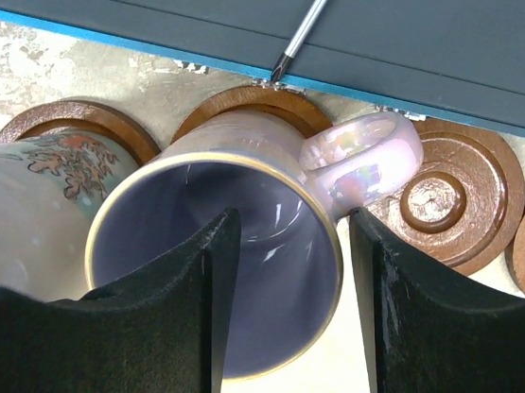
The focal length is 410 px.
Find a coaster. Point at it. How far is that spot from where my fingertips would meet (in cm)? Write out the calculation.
Where the fingertips would meet: pixel (294, 214), depth ≈ 15.0 cm
Coaster: pixel (66, 114), depth ≈ 23.4 cm
Forward = object depth - fingertip depth = 23.4 - 15.0 = 8.4 cm
Right of the fingertips ≈ -13.2 cm
Down from the fingertips ≈ -4.9 cm
Straight-line distance = √(forward² + right² + down²) = √(8.4² + (-13.2)² + (-4.9)²) = 16.4 cm
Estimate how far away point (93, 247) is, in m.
0.13
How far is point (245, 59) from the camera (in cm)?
19.5
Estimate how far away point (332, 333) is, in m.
0.28
